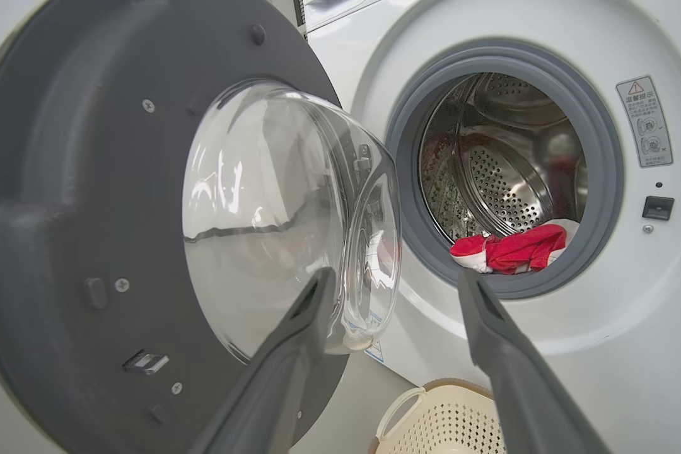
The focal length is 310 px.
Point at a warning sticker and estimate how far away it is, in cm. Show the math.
Location: (637, 92)
Opposite edges: (633, 79), (659, 165)
Apparent span = sqrt((659 - 633)**2 + (165 - 79)**2) = 90 px
Actual span ~ 7.9 cm
Depth = focal length * actual span / apparent span = 310 * 7.9 / 90 = 27.2 cm
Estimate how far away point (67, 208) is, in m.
0.14
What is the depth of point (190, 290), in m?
0.20
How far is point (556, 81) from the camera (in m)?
0.30
